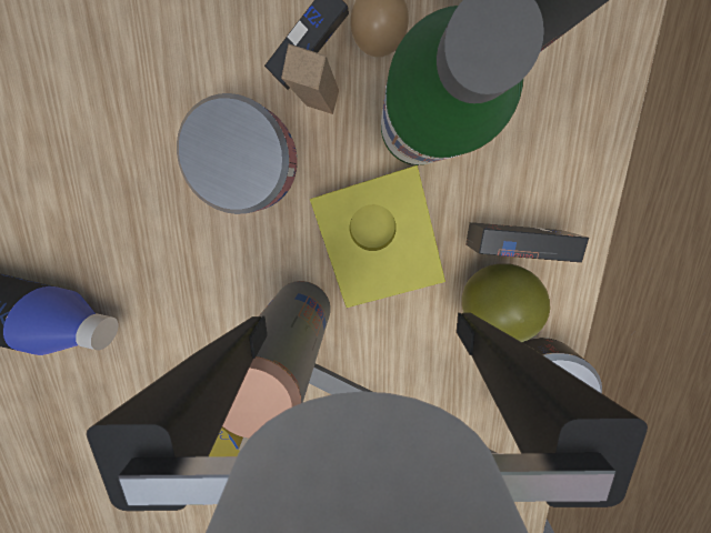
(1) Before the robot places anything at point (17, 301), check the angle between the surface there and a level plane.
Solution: About 54°.
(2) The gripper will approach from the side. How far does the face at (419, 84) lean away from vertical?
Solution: About 30°.
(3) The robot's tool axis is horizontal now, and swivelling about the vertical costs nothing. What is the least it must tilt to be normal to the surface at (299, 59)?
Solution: About 90°.
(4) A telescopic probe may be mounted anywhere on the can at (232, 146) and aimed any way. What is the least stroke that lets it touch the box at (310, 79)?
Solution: About 0.022 meters.
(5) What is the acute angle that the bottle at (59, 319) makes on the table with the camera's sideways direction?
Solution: About 13°.
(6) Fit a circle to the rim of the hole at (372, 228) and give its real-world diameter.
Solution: About 0.038 meters.
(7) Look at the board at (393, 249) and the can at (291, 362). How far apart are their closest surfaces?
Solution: About 0.016 meters.
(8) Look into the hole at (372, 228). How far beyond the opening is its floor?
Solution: About 0.013 meters.
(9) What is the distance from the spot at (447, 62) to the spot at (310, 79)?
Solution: About 0.104 meters.
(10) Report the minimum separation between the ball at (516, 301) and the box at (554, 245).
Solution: About 0.007 meters.
